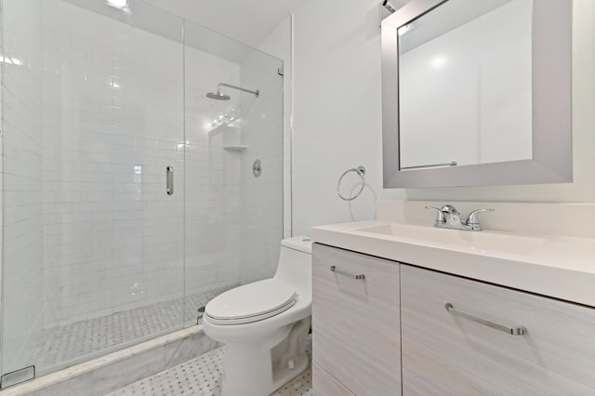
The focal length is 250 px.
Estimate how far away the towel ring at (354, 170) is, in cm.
141.2
